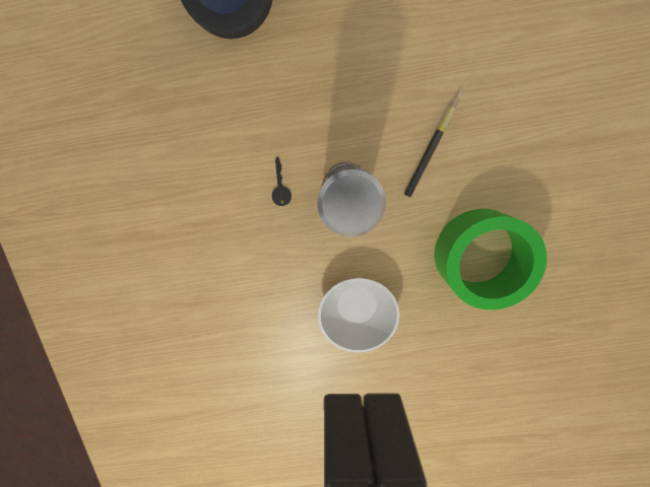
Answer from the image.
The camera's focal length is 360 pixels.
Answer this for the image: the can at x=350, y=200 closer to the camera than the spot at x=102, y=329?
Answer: yes
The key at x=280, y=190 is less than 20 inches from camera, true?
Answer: yes
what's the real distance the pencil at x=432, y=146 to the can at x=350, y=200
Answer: 6.3 inches
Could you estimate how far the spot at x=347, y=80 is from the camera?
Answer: 14.6 inches
